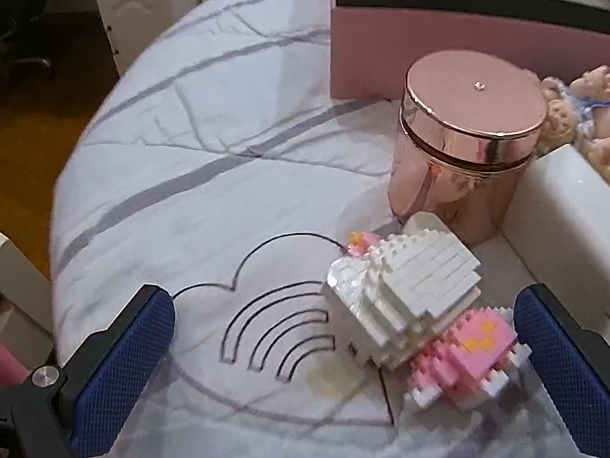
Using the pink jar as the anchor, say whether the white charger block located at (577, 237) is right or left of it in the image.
right
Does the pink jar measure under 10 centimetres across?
yes
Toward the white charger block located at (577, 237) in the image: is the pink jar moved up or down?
down
